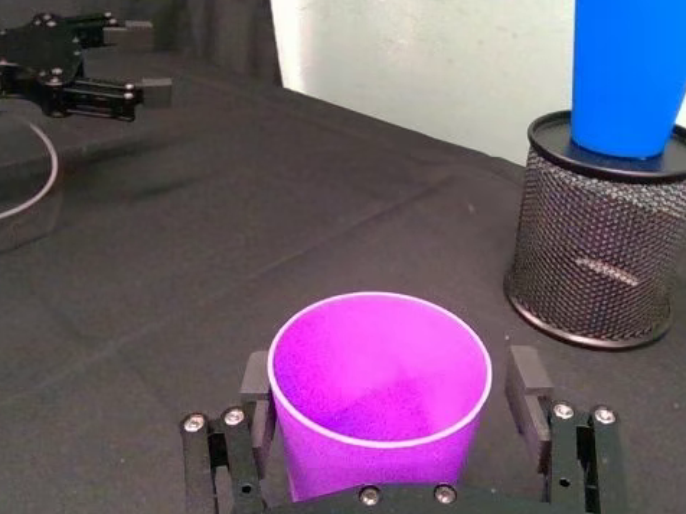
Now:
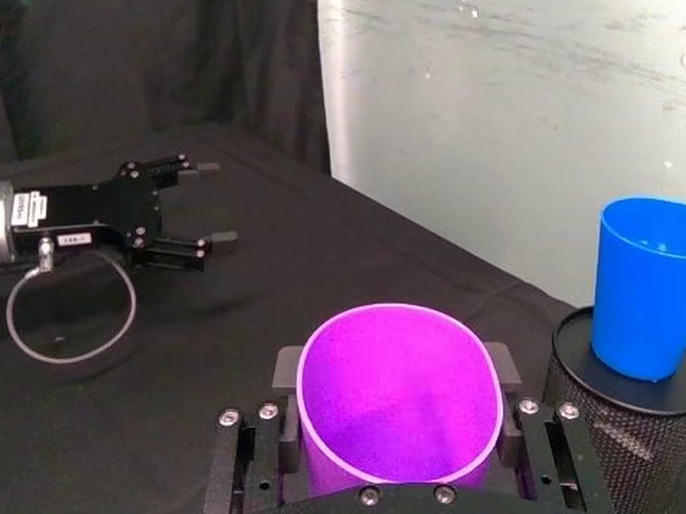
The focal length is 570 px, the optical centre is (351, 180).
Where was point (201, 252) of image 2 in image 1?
[129, 94]
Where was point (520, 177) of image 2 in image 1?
[481, 94]
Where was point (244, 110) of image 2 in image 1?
[190, 46]
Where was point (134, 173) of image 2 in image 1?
[51, 23]
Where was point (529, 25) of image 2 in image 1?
out of view
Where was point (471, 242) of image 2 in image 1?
hidden
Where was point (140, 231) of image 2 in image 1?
[56, 71]
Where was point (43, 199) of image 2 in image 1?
out of view
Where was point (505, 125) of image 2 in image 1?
[463, 40]
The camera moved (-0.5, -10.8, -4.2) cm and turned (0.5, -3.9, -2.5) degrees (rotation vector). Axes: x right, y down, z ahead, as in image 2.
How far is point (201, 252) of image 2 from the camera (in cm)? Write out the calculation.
Match in image 1: (129, 94)
Lens distortion: small
Without the rotation = (129, 94) rotated by (-0.5, 3.9, 2.5) degrees = (177, 93)
Shift in y = 93 - 252 = -159 px
Pixels from centre = 93 - 180 = -87 px
Depth = (focal length * move down - pixels from centre * move ahead) / shift = (570 * (-10.8) - (-87) * (-4.2)) / (-159) = (-6156 - 365.4) / (-159) = -6521.4 / (-159) = 41.0 cm
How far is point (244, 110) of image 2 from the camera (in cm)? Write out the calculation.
Match in image 1: (190, 46)
Lens distortion: small
Without the rotation = (190, 46) rotated by (-0.5, 3.9, 2.5) degrees = (237, 47)
Shift in y = 47 - 110 = -63 px
Pixels from centre = 47 - 180 = -133 px
Depth = (focal length * move down - pixels from centre * move ahead) / shift = (570 * (-10.8) - (-133) * (-4.2)) / (-63) = (-6156 - 558.6) / (-63) = -6714.6 / (-63) = 106.6 cm
